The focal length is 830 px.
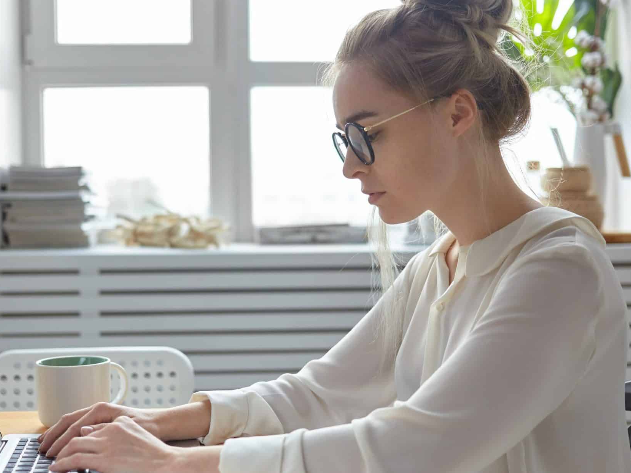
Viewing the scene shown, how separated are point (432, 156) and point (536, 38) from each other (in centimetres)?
131

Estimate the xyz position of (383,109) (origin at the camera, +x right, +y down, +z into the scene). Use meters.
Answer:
(0.08, -0.16, 1.04)

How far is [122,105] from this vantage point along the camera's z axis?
2.39 metres

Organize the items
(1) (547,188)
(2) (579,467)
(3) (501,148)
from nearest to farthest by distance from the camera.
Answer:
(2) (579,467), (3) (501,148), (1) (547,188)

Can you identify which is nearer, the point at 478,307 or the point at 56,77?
the point at 478,307

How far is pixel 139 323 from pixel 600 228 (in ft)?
4.06

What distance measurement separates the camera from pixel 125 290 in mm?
2030

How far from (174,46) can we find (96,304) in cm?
80

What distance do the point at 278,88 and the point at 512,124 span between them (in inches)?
54.7

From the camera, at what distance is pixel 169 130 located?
7.89 feet

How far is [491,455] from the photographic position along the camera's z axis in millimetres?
817

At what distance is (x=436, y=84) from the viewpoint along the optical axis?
104cm

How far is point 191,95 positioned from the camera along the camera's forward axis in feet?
7.90

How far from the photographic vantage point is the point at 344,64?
1094 millimetres

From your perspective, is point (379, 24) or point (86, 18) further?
point (86, 18)

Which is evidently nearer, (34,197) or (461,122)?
(461,122)

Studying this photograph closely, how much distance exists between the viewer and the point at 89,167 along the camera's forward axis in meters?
2.39

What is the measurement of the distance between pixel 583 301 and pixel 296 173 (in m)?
1.60

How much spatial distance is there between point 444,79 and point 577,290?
1.04 ft

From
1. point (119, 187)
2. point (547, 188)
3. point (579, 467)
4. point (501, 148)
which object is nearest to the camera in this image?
point (579, 467)

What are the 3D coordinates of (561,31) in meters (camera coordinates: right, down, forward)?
(0.68, -0.56, 2.33)

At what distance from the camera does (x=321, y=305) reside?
2.06 m

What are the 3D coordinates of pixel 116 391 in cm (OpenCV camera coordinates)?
(-42, 33, 173)
